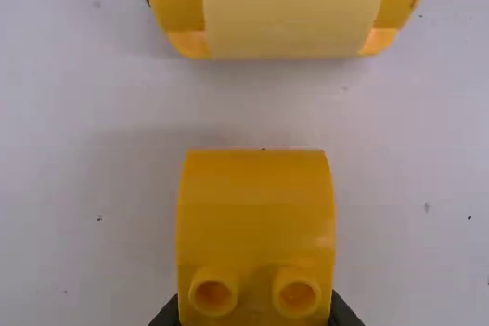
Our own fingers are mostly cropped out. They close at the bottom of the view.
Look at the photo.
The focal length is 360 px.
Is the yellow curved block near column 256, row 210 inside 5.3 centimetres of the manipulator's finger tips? Yes.
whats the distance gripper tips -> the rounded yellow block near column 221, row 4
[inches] 2.9 inches from the fingertips.
